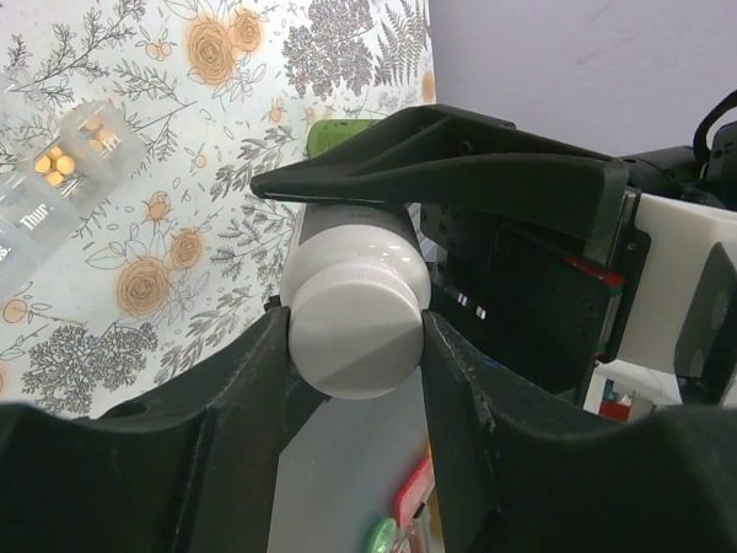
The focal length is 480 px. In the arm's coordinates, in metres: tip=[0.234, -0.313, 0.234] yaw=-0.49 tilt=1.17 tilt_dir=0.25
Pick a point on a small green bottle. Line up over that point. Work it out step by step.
Small green bottle: pixel (327, 134)
Going straight down, the gripper lands at: (355, 320)
Error right in the picture ≈ 0.251 m (measured in the arm's xy plane; from this camera angle, the point appears left of the landing spot)
Error up in the picture ≈ 0.071 m
Picture right, in the arm's axes = (cos(yaw), sin(yaw)) = (cos(-0.49), sin(-0.49)) = (0.882, -0.471)
Picture up, in the arm's axes = (-sin(yaw), cos(yaw)) = (0.471, 0.882)
Move = error right × picture right + error up × picture up = 0.251 × (0.882, -0.471) + 0.071 × (0.471, 0.882) = (0.255, -0.056) m
New position = tip + move = (0.234, -0.313) + (0.255, -0.056) = (0.489, -0.369) m
Distance to move = √(0.255² + (-0.056)²) = 0.261 m
Lined up already (within 0.02 m)? 0.261 ≥ 0.02, so no
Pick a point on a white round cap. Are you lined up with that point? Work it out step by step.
White round cap: pixel (354, 332)
Going straight down, the gripper lands at: (355, 320)
Error right in the picture ≈ -0.013 m
Error up in the picture ≈ 0.002 m
Picture right, in the arm's axes = (cos(yaw), sin(yaw)) = (cos(-0.49), sin(-0.49)) = (0.882, -0.471)
Picture up, in the arm's axes = (-sin(yaw), cos(yaw)) = (0.471, 0.882)
Move = error right × picture right + error up × picture up = -0.013 × (0.882, -0.471) + 0.002 × (0.471, 0.882) = (-0.011, 0.008) m
New position = tip + move = (0.234, -0.313) + (-0.011, 0.008) = (0.223, -0.305) m
Distance to move = √((-0.011)² + 0.008²) = 0.014 m
Lined up (within 0.02 m)? 0.014 < 0.02, so yes
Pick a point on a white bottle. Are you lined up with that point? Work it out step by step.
White bottle: pixel (354, 288)
Going straight down, the gripper lands at: (355, 320)
Error right in the picture ≈ -0.015 m
Error up in the picture ≈ 0.015 m
Picture right, in the arm's axes = (cos(yaw), sin(yaw)) = (cos(-0.49), sin(-0.49)) = (0.882, -0.471)
Picture up, in the arm's axes = (-sin(yaw), cos(yaw)) = (0.471, 0.882)
Move = error right × picture right + error up × picture up = -0.015 × (0.882, -0.471) + 0.015 × (0.471, 0.882) = (-0.006, 0.020) m
New position = tip + move = (0.234, -0.313) + (-0.006, 0.020) = (0.228, -0.293) m
Distance to move = √((-0.006)² + 0.020²) = 0.021 m
Lined up (within 0.02 m)? 0.021 ≥ 0.02, so no
